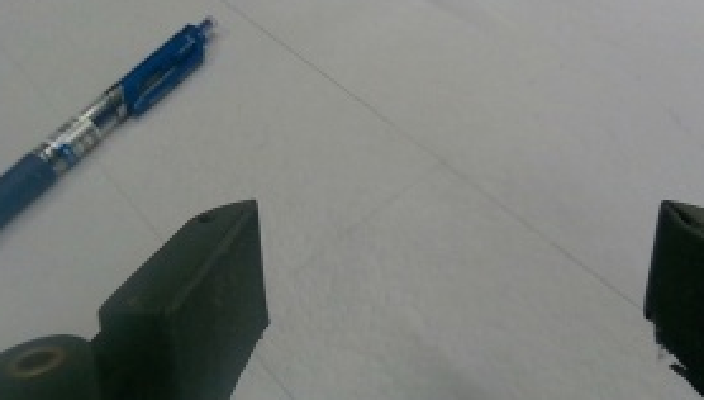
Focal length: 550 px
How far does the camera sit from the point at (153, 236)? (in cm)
18.9 centimeters
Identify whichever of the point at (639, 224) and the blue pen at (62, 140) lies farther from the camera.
The blue pen at (62, 140)
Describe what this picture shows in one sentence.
A blue pen with a clear section lies at the upper left on a pale, creased surface, with two dark gripper fingers reaching in from the lower left and right.
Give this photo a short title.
Blue pen near a gripper
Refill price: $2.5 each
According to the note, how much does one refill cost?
$2.5
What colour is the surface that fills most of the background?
White or light grey
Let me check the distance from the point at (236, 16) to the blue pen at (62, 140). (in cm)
10.1 centimeters
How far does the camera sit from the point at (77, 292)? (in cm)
17.8 centimeters
